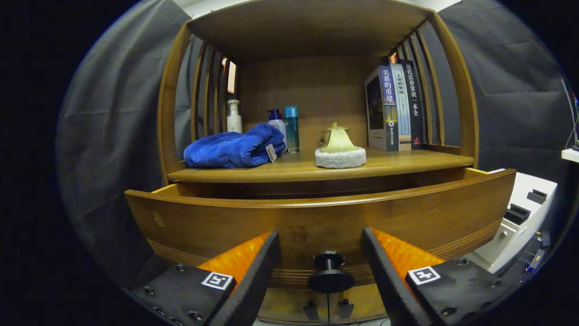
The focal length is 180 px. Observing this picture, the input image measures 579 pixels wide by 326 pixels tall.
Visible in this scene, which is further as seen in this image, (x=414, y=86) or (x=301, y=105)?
(x=301, y=105)

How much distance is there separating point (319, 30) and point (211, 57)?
12.31 inches

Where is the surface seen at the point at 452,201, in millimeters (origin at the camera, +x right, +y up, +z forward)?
(155, -45, 121)

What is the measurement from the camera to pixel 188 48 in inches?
39.77

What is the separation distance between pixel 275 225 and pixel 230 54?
0.627m

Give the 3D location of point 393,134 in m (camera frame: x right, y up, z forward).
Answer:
(0.251, 0.080, 0.389)

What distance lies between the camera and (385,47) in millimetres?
428

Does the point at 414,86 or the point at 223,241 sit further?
the point at 414,86

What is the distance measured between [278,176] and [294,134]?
0.303m

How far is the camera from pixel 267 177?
26.3cm

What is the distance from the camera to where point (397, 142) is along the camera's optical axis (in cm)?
38.9

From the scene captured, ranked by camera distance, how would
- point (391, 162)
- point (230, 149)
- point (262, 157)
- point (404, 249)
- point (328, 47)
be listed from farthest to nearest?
point (328, 47)
point (262, 157)
point (230, 149)
point (391, 162)
point (404, 249)

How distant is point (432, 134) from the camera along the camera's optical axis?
336 millimetres

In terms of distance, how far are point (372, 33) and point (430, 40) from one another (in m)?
0.171

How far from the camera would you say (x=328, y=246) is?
14.2 centimetres

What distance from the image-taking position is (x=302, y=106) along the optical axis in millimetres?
602

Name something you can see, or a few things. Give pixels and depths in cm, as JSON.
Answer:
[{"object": "counter", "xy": [404, 163], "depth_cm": 24.1}, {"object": "pale yellowish-green ornament", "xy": [337, 139], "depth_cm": 26.6}, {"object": "blue towel", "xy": [233, 148], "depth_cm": 29.9}, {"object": "drawer", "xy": [225, 220], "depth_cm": 15.3}, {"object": "blue-capped bottle", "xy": [276, 118], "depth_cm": 53.7}, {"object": "white pump bottle", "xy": [233, 116], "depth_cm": 53.0}]

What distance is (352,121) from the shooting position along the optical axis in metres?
0.583
